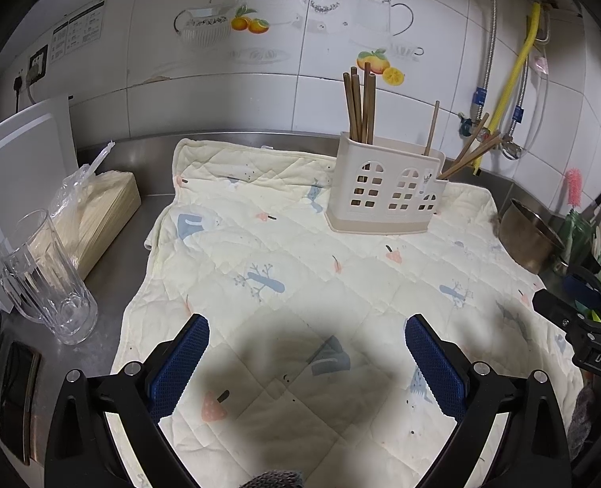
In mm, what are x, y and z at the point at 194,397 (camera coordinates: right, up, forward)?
(-91, -129, 163)

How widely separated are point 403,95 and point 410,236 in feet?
0.915

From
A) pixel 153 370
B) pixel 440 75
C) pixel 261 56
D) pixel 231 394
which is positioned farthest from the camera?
pixel 440 75

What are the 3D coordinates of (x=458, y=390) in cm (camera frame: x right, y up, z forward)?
(5.0, -4.7, 5.6)

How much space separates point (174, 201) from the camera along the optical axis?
14.86 inches

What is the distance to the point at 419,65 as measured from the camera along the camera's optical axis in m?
0.340

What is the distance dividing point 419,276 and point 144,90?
1.858ft

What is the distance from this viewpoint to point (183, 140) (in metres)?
0.355

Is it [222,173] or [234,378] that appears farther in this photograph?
[222,173]

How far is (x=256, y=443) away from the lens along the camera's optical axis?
0.463 feet

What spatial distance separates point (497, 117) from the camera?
1.237 feet

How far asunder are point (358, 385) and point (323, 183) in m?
0.346

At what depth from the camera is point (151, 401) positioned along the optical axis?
5.4 cm

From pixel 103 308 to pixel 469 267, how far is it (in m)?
0.541

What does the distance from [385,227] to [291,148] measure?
212 millimetres

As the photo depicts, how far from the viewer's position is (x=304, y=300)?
26.6 centimetres

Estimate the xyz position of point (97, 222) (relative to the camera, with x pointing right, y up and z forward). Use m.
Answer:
(-0.299, 0.033, 0.267)

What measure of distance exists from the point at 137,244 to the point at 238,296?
20.0 centimetres

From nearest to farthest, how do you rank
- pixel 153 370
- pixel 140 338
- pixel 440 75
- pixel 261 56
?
pixel 153 370 < pixel 140 338 < pixel 261 56 < pixel 440 75

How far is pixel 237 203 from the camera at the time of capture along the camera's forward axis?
1.295 ft

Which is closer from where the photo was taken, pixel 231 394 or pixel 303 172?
pixel 231 394

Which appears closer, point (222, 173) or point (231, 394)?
point (231, 394)

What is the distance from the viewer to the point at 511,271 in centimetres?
34.3
